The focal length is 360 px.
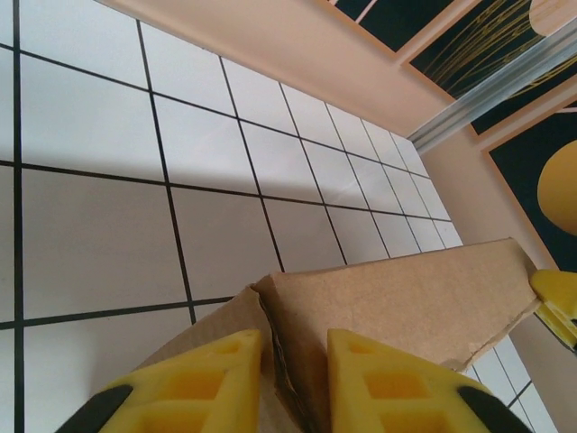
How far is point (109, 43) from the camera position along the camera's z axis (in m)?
0.321

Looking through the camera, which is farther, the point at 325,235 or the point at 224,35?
the point at 224,35

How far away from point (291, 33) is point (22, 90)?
336 mm

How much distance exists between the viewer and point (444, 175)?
78.6cm

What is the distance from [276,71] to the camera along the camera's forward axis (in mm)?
511

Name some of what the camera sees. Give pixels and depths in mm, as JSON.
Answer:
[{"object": "cardboard", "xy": [407, 289], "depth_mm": 146}]

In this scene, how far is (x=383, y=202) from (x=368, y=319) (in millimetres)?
444

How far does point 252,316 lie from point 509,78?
79.1 centimetres

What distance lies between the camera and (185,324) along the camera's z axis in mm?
245

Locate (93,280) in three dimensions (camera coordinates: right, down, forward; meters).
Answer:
(-0.119, 0.039, 0.219)

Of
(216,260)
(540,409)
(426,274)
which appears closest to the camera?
(426,274)

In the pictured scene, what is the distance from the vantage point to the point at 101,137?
0.886ft

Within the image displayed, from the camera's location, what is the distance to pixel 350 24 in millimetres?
490

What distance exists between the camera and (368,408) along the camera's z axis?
0.058 metres

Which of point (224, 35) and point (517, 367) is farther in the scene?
point (517, 367)

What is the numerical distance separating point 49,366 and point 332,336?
0.573ft

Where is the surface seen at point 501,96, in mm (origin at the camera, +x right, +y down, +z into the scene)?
(426, -243, 701)

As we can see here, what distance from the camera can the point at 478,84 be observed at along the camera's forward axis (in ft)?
2.330
